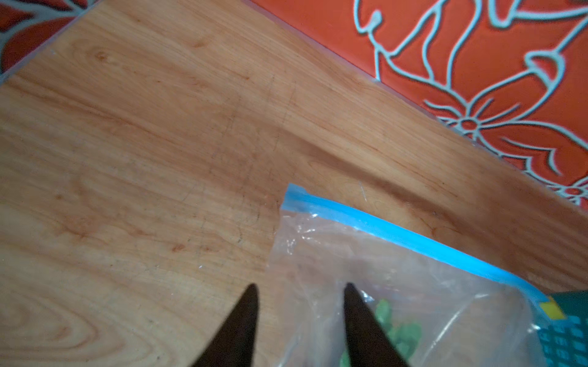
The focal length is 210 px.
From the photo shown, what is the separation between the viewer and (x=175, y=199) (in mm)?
176

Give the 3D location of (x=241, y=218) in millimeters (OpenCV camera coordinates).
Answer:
(-52, 36, 187)

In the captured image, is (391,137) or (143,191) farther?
(391,137)

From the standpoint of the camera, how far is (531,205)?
0.310 meters

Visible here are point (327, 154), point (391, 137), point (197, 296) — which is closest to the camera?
point (197, 296)

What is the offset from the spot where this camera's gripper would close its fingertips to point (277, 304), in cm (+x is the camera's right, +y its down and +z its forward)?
(-1.7, 5.2, 8.1)

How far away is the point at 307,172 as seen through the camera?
219 mm

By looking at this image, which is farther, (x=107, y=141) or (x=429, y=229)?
(x=429, y=229)

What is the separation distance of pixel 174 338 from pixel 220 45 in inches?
10.36

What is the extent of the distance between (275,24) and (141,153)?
21.8cm

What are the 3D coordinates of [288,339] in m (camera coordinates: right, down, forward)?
(-0.008, 0.127, 0.171)

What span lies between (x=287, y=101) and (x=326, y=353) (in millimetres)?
233

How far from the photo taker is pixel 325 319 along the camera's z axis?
0.594ft

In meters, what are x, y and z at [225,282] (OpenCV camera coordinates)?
(-0.061, 0.082, 0.169)

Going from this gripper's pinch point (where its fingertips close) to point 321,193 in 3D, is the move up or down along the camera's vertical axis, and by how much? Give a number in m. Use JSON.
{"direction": "up", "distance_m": 0.034}

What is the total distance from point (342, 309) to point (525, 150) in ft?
1.249

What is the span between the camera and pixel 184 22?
0.228 meters

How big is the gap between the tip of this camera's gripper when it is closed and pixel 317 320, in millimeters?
110

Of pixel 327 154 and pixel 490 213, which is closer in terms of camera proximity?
pixel 327 154

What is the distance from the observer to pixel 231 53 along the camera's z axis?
0.234 meters

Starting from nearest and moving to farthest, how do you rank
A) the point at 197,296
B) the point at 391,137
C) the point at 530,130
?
the point at 197,296, the point at 391,137, the point at 530,130

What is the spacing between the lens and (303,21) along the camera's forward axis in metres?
0.284

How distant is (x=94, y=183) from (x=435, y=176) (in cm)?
35.9

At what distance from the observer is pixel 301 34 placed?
0.909 ft

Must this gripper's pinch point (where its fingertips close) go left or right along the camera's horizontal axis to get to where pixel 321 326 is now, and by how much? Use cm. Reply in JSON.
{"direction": "right", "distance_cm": 2.1}

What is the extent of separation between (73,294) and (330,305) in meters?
0.192

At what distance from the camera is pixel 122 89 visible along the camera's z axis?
0.621ft
